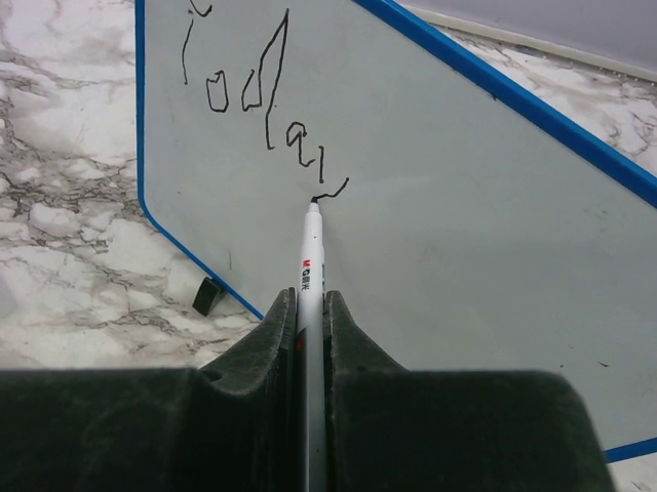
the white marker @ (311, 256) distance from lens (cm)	15.6
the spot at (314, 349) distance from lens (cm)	11.4
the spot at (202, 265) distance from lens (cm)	28.6
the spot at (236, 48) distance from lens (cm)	16.9
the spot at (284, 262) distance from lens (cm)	23.0
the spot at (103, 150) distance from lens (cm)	33.4
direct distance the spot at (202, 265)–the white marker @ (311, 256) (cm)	15.6
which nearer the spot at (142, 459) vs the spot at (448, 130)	spot at (142, 459)
